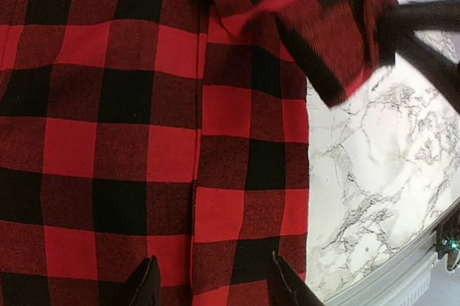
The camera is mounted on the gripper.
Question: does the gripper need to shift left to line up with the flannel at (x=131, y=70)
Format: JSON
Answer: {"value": true}

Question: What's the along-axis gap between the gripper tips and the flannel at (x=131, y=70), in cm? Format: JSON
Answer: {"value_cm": 13.1}

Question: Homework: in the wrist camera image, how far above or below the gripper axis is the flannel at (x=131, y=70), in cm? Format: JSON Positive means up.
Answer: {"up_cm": 4.9}

